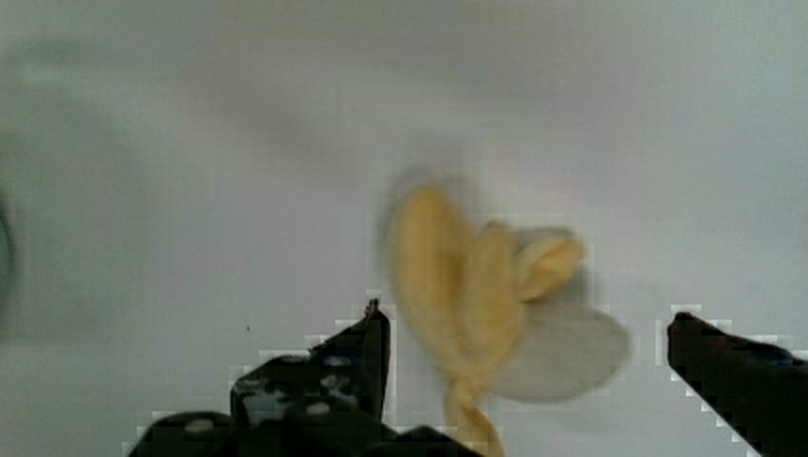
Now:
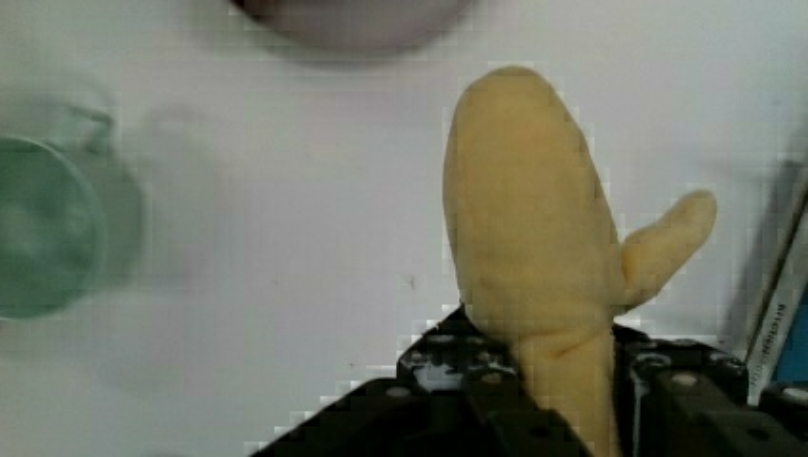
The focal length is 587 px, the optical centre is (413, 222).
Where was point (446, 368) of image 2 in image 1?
on the gripper
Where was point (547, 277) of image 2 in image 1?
moved
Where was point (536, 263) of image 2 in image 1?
moved
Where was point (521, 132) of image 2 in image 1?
moved
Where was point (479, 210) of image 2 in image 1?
moved
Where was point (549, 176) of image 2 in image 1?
moved
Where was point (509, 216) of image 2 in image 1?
moved
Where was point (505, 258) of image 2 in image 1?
moved
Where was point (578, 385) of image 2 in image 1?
moved
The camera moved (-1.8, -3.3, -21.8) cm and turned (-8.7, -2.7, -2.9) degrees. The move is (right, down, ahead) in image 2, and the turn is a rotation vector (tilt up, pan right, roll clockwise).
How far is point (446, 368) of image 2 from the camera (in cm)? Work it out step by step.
Same point in image 1: it moves with the camera, so can't triangulate
Depth ≈ 12.4 cm
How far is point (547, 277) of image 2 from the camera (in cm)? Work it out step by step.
Same point in image 1: it moved, so can't triangulate
Depth ≈ 13.5 cm
